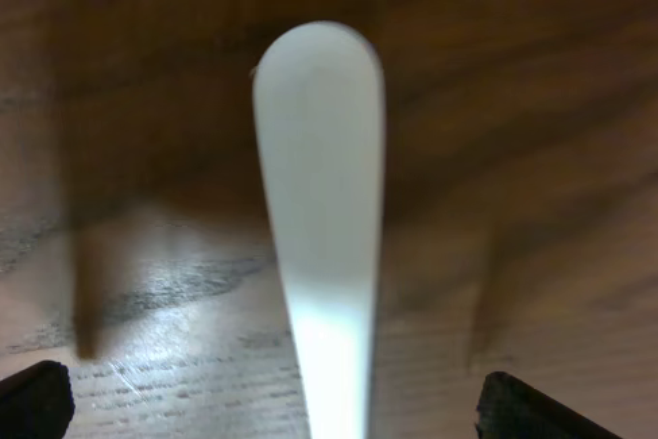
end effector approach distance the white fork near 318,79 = 0.5 in
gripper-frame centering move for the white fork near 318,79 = right by 0.3 in; up by 2.6 in
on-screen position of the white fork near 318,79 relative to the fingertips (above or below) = above
